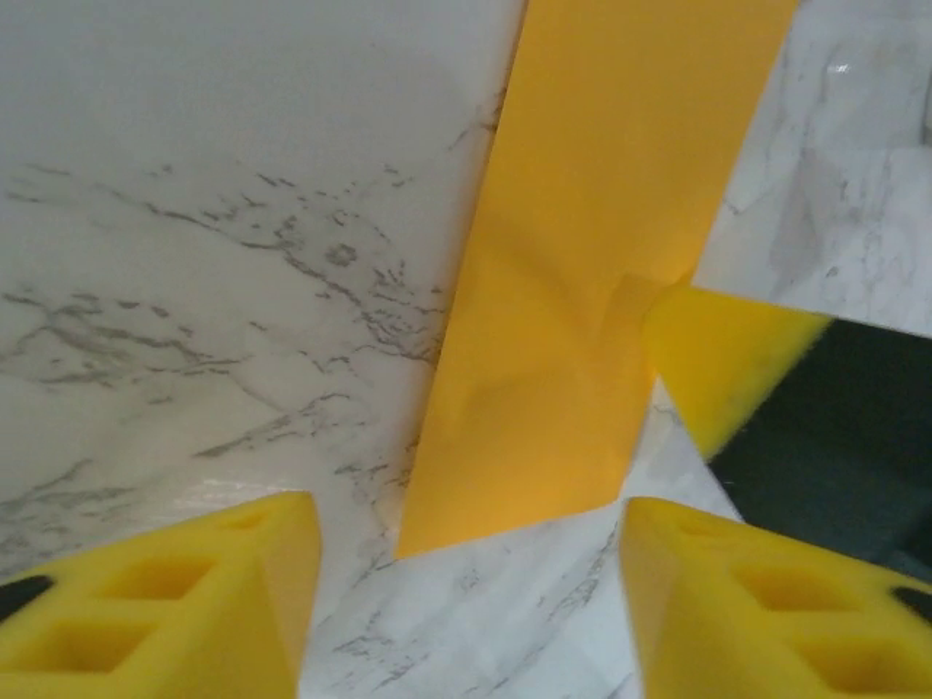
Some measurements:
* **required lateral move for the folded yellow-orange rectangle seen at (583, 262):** right
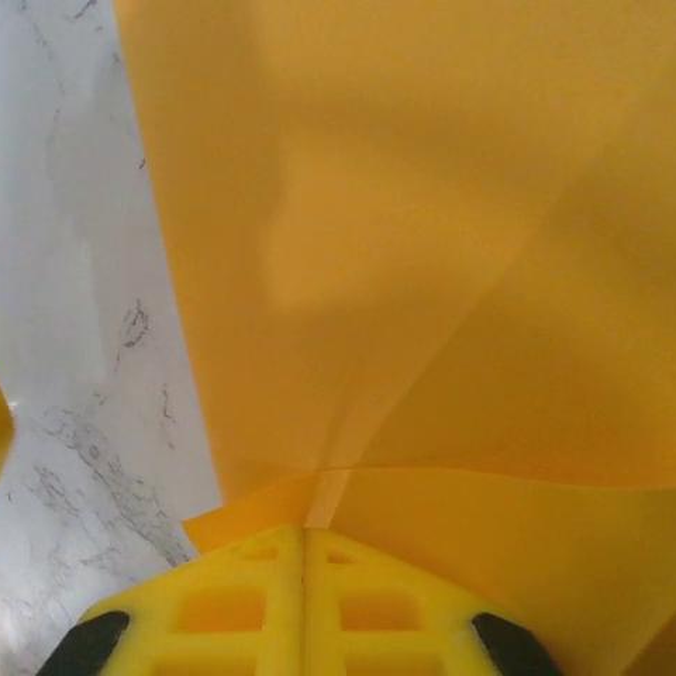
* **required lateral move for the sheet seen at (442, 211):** right
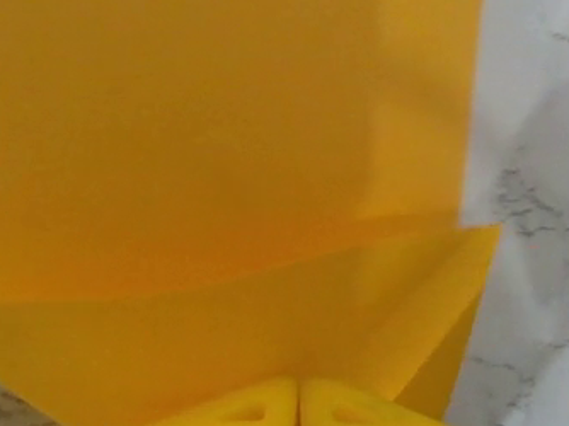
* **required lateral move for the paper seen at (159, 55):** left
